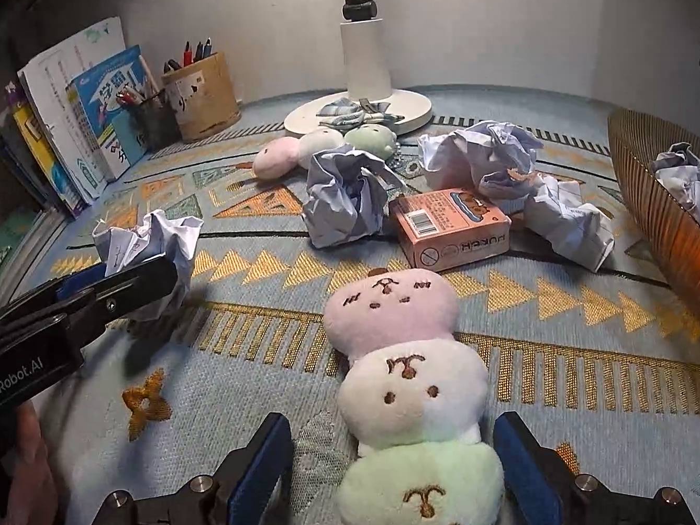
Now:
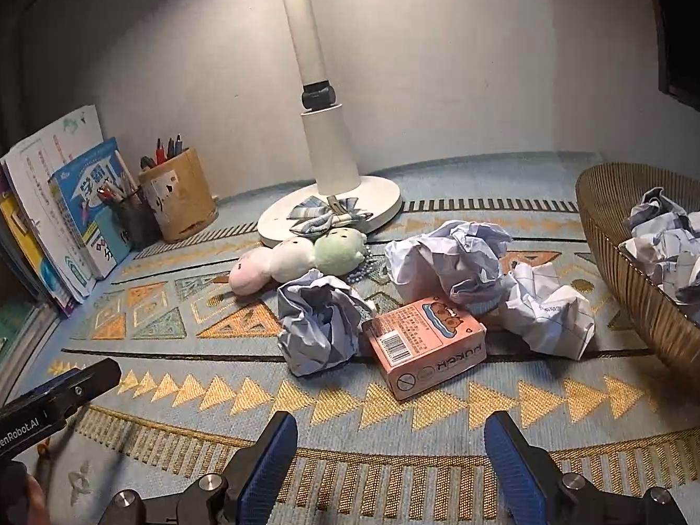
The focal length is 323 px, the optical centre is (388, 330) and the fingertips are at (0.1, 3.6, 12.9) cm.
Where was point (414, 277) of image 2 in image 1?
[446, 165]
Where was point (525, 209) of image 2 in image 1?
[553, 141]
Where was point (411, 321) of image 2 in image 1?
[438, 204]
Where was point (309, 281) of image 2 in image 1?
[343, 151]
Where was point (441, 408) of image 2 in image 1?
[461, 288]
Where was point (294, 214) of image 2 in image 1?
[324, 112]
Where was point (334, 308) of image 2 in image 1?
[365, 181]
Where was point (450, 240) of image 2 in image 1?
[485, 135]
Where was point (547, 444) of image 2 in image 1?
[562, 340]
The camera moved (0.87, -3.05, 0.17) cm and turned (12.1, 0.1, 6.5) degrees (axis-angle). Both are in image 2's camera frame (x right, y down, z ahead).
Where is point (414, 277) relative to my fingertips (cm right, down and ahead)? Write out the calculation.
Same point in image 1: (446, 165)
Lens distortion: too large to triangulate
Estimated depth ~ 18.0 cm
Right of the camera = (x - centre x) * depth / focal length = (414 - 388) * 18.0 / 323 = 1.4 cm
Down from the camera = (y - centre y) * depth / focal length = (277 - 330) * 18.0 / 323 = -3.0 cm
Offset = (right, down, depth) - fingertips = (1.4, -3.0, 18.0) - (0.1, 3.6, 12.9) = (1.3, -6.6, 5.1) cm
If I closed now, would that point be between the fingertips? no
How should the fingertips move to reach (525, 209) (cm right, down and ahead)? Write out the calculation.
Same point in image 1: (553, 141)
Lens distortion: too large to triangulate
Estimated depth ~ 29.2 cm
Right of the camera ~ 13.9 cm
Down from the camera ~ -12.4 cm
Offset = (right, down, depth) - fingertips = (13.9, -12.4, 29.2) - (0.1, 3.6, 12.9) = (13.8, -16.0, 16.3) cm
If I closed now, would that point be between the fingertips? no
